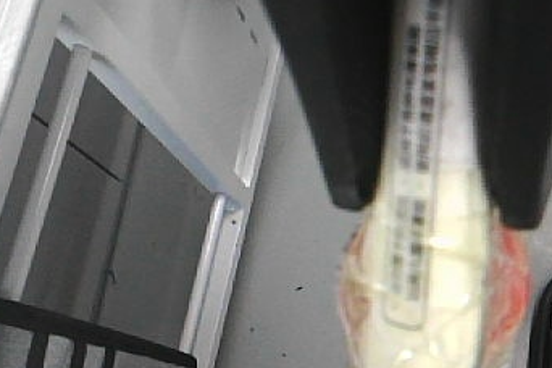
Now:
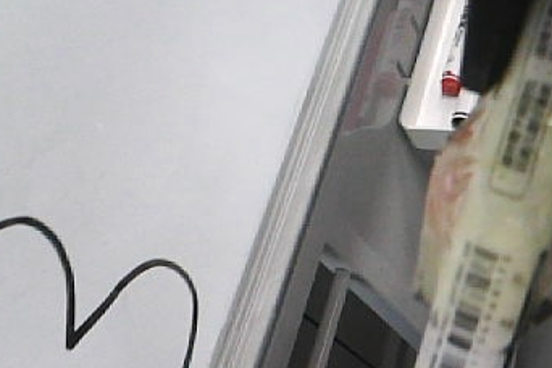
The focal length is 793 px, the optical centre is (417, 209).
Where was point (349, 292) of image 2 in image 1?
[89, 75]
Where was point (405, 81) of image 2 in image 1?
out of view
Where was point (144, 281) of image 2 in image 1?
out of view
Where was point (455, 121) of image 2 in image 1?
out of view
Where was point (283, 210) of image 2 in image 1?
out of view
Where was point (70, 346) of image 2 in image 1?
out of view
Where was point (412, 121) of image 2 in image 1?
out of view
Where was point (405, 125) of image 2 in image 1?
out of view
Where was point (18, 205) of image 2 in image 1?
out of view
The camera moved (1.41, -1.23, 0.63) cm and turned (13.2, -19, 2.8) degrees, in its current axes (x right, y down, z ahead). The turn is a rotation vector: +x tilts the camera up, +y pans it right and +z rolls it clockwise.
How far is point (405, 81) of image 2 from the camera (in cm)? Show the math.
Match in image 1: out of view, so can't triangulate
Estimated depth ≈ 54.2 cm
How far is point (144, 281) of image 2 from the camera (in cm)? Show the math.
Match in image 1: out of view, so can't triangulate
Estimated depth ≈ 31.3 cm
